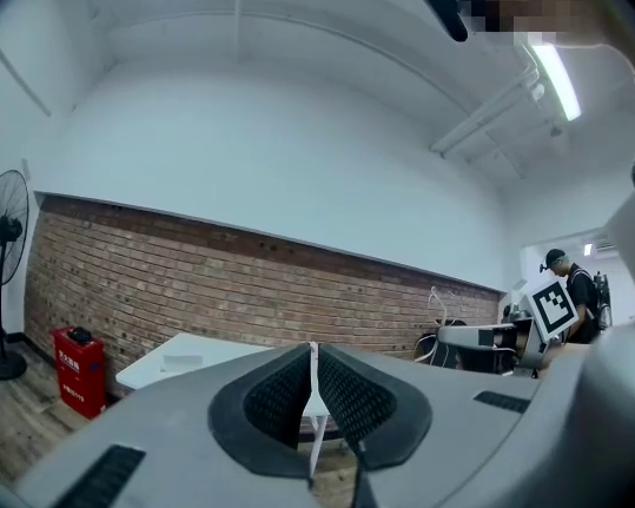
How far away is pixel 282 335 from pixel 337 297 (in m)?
0.44

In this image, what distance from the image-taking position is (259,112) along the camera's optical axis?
3.494ft

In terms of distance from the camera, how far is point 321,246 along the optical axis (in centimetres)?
109.4

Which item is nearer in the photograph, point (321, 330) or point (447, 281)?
point (321, 330)

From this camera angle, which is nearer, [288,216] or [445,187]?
[288,216]

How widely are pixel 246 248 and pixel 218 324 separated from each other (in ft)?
1.64

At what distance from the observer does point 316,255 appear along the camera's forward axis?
1185 millimetres

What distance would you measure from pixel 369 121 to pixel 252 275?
1614 millimetres

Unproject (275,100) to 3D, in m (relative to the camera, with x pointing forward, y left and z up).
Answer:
(1.119, 0.318, 1.203)

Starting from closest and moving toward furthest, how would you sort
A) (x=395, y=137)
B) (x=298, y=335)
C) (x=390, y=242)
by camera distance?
(x=298, y=335) → (x=390, y=242) → (x=395, y=137)

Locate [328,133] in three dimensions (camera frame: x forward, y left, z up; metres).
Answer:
(1.204, -0.087, 0.912)

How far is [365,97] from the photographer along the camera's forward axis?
1.43 metres

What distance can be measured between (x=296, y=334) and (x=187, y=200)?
1036 mm

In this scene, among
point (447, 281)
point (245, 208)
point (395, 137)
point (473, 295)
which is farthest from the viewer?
point (473, 295)

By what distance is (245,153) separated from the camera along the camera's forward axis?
0.99 meters

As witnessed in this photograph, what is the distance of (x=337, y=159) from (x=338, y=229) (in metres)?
0.53

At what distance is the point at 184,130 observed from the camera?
0.88 meters

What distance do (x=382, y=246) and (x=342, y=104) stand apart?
1.31 m

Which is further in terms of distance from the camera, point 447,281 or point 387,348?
point 447,281

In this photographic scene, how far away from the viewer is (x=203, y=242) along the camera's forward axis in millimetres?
973

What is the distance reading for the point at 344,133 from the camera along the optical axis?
1.25 m

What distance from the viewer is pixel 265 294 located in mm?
1045

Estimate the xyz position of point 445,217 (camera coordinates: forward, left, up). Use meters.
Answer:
(1.486, -1.224, 0.350)
